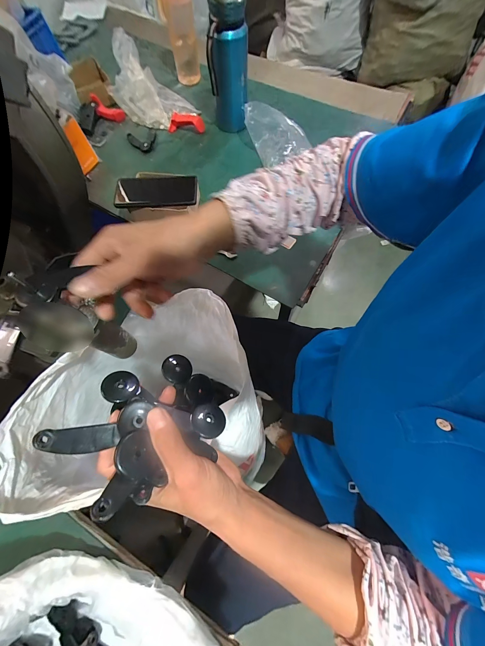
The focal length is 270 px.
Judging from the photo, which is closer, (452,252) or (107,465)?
(452,252)

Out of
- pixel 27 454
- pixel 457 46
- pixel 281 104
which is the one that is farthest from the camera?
pixel 457 46

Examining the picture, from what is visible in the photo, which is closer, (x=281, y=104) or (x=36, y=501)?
(x=36, y=501)

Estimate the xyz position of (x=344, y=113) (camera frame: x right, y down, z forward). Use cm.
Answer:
(30.0, -61.2, 77.9)

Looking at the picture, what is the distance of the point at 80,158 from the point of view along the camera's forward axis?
1.795ft

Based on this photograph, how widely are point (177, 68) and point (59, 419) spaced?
875mm

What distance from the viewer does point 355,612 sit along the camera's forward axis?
21.9 cm

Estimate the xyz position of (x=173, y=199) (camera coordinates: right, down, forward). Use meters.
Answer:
(-0.132, -0.238, 0.512)

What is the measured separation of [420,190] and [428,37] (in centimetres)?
144.5

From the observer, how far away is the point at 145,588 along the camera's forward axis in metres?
0.32

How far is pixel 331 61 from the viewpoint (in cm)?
166.0

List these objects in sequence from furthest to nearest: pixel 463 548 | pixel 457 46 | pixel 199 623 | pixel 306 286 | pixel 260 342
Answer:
pixel 457 46, pixel 260 342, pixel 306 286, pixel 199 623, pixel 463 548

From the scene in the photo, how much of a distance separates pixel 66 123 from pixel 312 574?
74.1 centimetres

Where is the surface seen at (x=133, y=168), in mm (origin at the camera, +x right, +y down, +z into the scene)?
(-242, -343, 592)

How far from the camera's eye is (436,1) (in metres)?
0.87

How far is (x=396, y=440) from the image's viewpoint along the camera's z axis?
0.780 ft

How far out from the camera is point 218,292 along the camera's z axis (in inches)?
59.74

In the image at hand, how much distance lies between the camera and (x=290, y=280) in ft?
1.67

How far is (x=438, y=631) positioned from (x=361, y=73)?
2.15 meters

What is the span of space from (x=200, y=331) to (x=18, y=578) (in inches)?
14.92

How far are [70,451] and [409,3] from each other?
5.690 ft

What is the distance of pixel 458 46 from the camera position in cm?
103.0

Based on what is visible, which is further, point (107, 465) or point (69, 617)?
point (69, 617)
